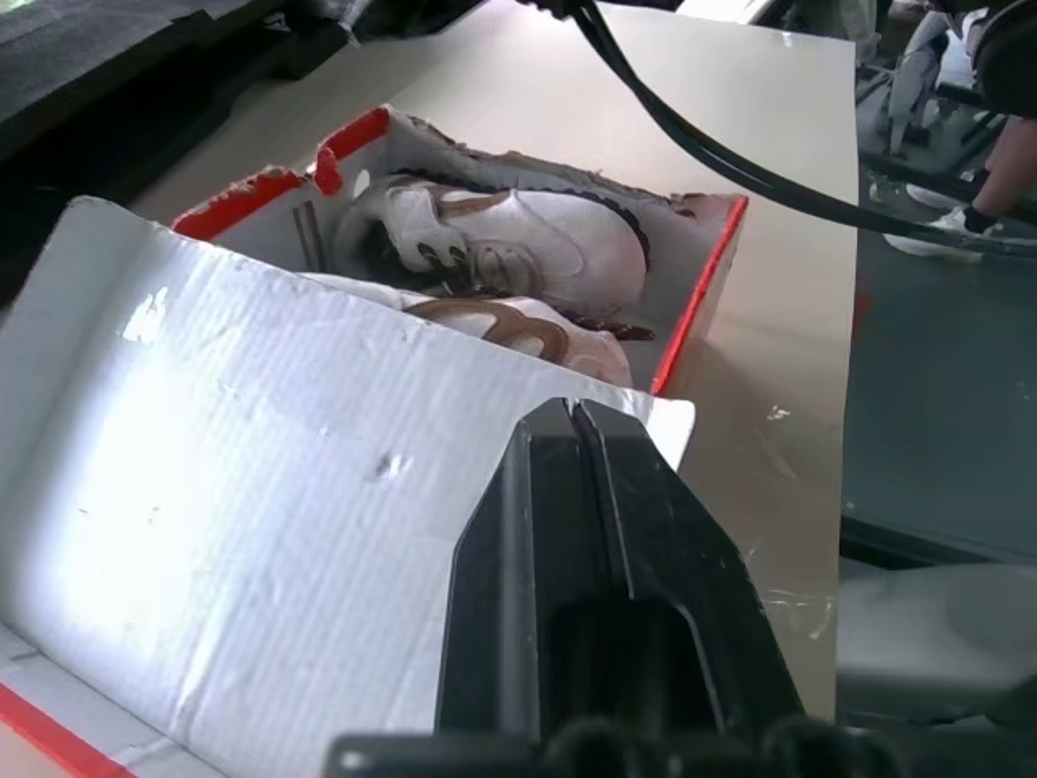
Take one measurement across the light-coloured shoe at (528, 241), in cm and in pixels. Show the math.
Physical size ~ 12.6 cm
Endpoints: (355, 201), (645, 269)
Size in the image = sqrt((645 - 355)**2 + (269 - 201)**2) = 298 px
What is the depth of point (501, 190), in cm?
28.1
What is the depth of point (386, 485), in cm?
16.6
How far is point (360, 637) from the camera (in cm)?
15.7
